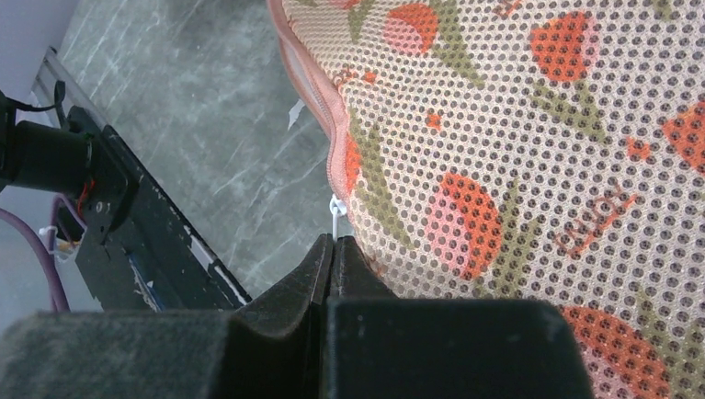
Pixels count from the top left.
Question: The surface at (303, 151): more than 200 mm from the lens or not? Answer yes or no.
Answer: Yes

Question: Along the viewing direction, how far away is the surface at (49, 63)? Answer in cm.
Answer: 56.9 cm

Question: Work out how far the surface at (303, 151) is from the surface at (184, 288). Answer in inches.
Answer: 5.5 in

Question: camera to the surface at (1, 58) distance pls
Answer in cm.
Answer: 55.0 cm

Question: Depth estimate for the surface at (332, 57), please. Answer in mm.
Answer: 151 mm

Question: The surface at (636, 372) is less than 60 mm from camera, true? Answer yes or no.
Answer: No

